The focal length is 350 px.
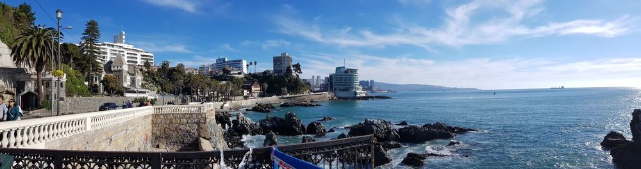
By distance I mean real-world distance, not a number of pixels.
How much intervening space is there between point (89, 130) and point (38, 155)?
6.03 m

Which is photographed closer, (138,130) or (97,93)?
(138,130)

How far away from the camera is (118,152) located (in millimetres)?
4531

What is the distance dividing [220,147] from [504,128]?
37.6 m

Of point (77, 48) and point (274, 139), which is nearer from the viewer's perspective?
point (274, 139)

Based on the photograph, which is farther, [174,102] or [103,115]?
[174,102]

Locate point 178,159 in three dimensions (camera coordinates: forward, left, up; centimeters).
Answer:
(453, 185, -98)

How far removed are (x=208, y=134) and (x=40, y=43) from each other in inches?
830

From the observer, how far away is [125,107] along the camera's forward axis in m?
22.1

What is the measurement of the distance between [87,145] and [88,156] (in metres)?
6.67

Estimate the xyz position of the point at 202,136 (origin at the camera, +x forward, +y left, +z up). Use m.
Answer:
(19.19, 6.52, -2.84)

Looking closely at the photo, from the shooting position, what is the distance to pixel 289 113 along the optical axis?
1753 inches

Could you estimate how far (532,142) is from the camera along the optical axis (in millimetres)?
33562

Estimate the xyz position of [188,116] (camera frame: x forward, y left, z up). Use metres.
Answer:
(19.11, 7.23, -1.78)

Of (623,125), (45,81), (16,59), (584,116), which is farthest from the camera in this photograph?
(584,116)

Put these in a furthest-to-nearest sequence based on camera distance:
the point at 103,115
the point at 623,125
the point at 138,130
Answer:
the point at 623,125
the point at 138,130
the point at 103,115

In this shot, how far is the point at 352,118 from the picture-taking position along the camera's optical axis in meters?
64.8

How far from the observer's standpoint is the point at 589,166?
23.8m

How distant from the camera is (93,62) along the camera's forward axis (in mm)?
65938

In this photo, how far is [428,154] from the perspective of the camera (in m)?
27.3

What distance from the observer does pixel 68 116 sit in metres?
8.86

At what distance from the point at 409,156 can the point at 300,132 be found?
757 inches

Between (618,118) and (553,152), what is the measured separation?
3877 cm
